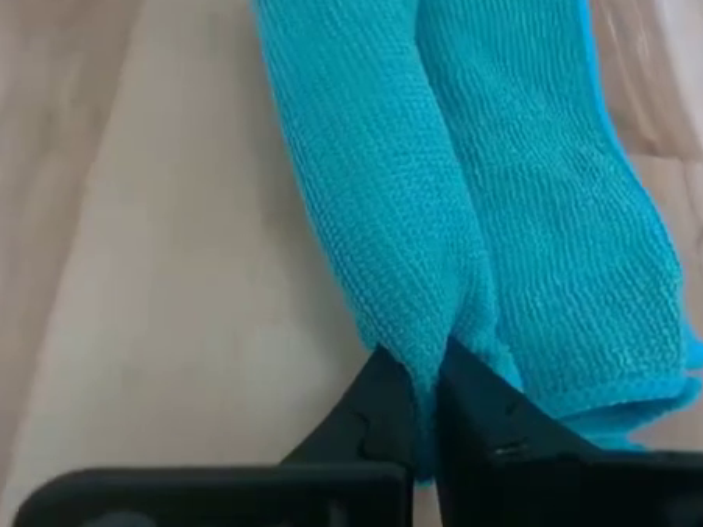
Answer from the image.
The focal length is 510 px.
<question>Give the depth of the spot at pixel <142, 259> relative to the camera.</question>
<answer>12.7 cm</answer>
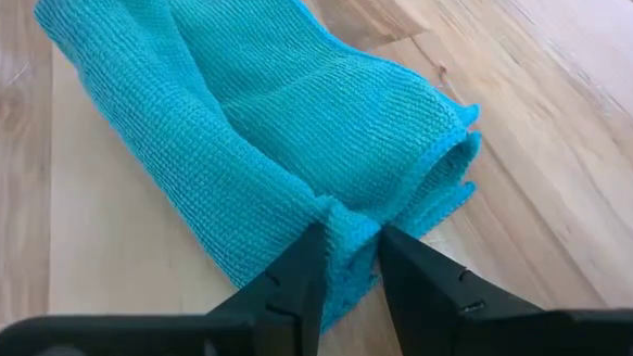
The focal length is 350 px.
<question>Give the depth of the spot at pixel <407, 109> relative to the camera.</question>
<answer>12.1 cm</answer>
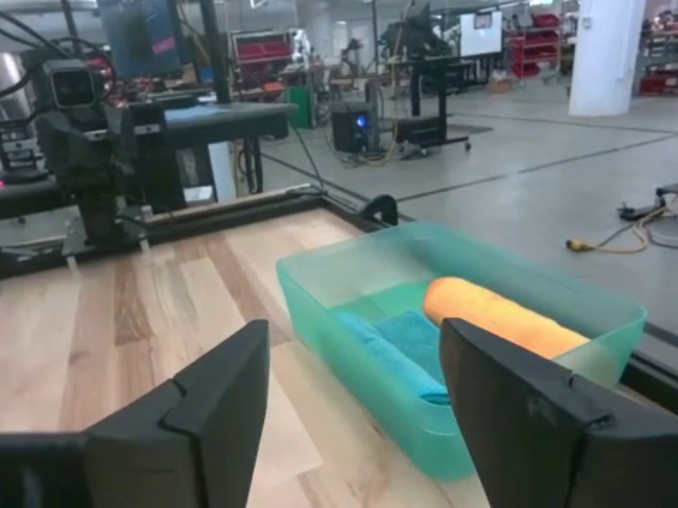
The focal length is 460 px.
<question>Give the depth of the spot at pixel <363, 483> relative to the camera.</question>
<answer>29.5 cm</answer>
